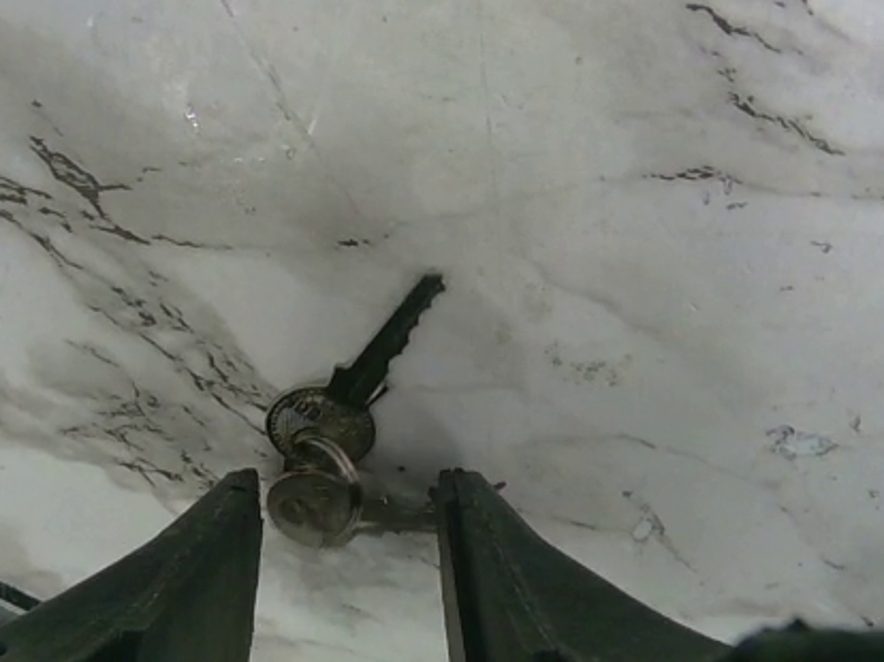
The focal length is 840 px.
Question: What is the depth gap between the gripper fingertips and the key at x=334, y=413, along the approach direction only?
Answer: 1 cm

